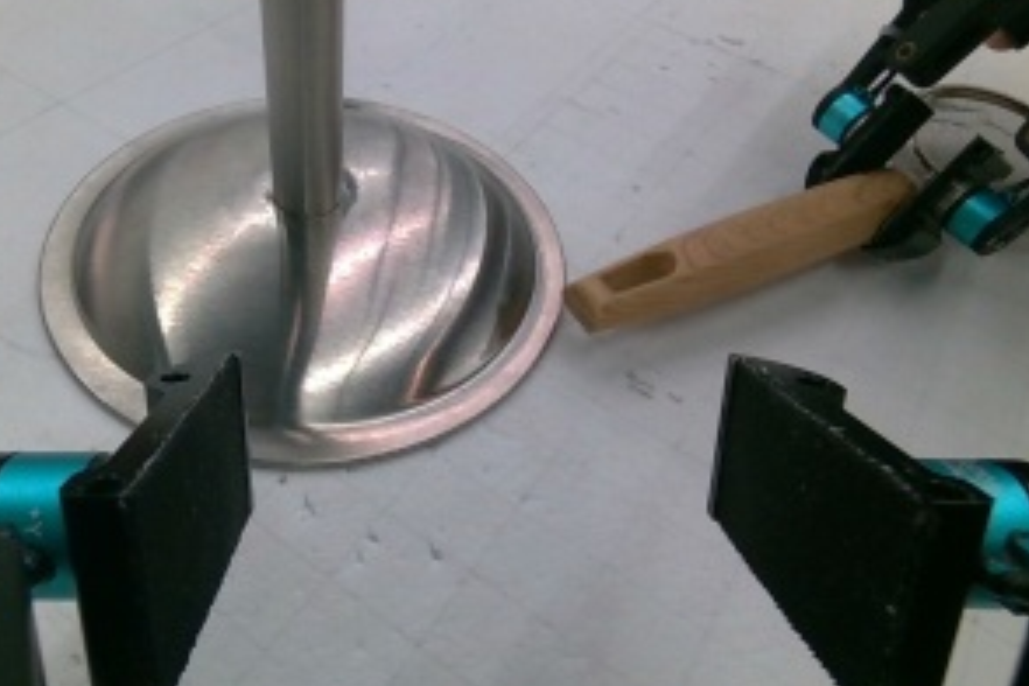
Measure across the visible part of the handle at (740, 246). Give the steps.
Real span ≈ 2.0 cm
Endpoints: (730, 220), (755, 285)
Span in pixels = √((755 − 730)² + (285 − 220)²) = 70 px
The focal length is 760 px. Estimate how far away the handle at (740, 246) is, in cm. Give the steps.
Depth = focal length × real span / span in pixels = 760 × 2.0 / 70 = 21.7 cm
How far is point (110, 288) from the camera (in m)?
0.206
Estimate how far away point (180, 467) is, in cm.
8.3
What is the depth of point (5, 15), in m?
0.295
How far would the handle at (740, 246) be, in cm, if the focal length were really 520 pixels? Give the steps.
Depth = focal length × real span / span in pixels = 520 × 2.0 / 70 = 14.9 cm
